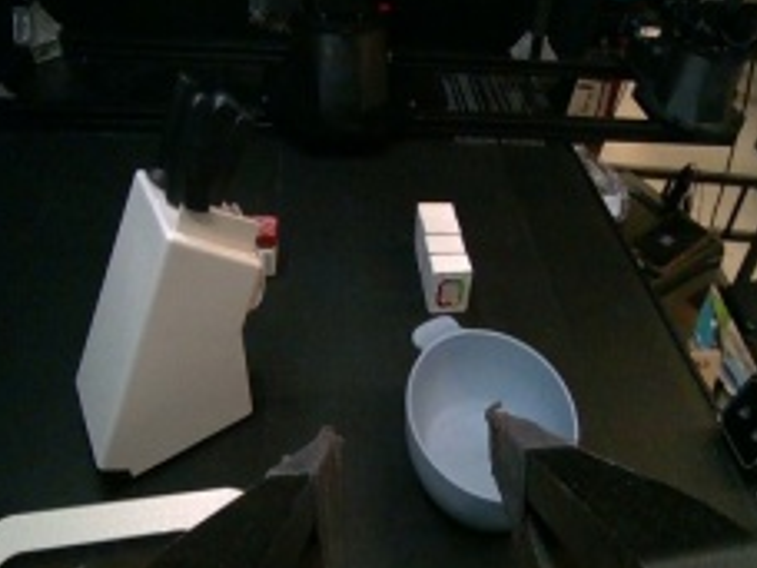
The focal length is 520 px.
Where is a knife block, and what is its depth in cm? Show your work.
Location: (161, 373)
Opposite edges: (98, 313), (245, 355)
Apparent span = sqrt((245 - 98)^2 + (355 - 313)^2) = 153 px
Actual span: about 10.2 cm
Distance from the camera = focal length * actual span / apparent span = 520 * 10.2 / 153 = 34.7 cm
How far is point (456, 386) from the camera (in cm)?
40.1
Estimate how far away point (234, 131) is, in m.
0.300
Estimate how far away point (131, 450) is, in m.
0.347
